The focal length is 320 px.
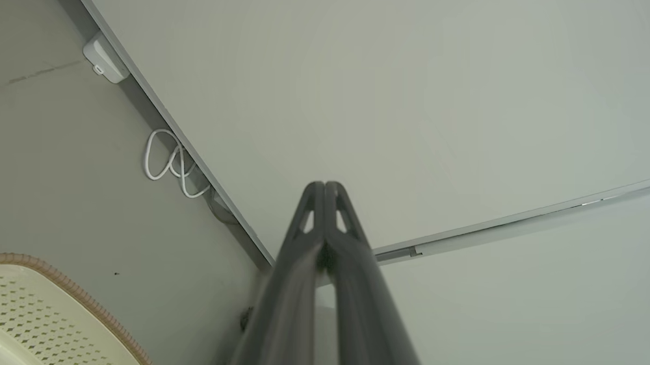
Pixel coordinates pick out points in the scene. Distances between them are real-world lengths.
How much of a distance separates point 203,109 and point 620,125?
0.93 metres

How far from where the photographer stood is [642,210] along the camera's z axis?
764 mm

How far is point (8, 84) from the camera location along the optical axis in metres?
0.50

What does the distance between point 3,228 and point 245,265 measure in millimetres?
604

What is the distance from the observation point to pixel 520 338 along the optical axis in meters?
1.12

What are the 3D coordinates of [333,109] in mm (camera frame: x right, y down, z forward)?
(19, -162, 696)

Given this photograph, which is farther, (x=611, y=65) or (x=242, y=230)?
(x=242, y=230)

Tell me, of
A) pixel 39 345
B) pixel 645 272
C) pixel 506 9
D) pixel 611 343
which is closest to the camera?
pixel 39 345

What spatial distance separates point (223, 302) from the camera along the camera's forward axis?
0.84 meters

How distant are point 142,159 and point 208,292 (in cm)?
35.8

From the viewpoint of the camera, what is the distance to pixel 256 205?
0.87m

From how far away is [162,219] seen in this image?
28.64 inches

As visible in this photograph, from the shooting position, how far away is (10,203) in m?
0.46

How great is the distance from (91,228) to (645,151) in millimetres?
1179

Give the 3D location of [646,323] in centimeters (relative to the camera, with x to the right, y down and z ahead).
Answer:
(110.1, 48.8, 102.2)

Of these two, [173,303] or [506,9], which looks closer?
[506,9]

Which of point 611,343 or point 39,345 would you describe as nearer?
point 39,345

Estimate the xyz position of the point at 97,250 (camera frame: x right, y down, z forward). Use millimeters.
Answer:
(-405, 121, 571)

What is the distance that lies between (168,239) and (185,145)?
22.5 cm

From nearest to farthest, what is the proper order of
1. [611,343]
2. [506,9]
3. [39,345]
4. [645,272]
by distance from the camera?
[39,345] → [506,9] → [645,272] → [611,343]

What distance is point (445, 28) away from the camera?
1.921ft

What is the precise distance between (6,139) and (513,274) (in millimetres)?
1208

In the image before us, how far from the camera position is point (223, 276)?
867 mm
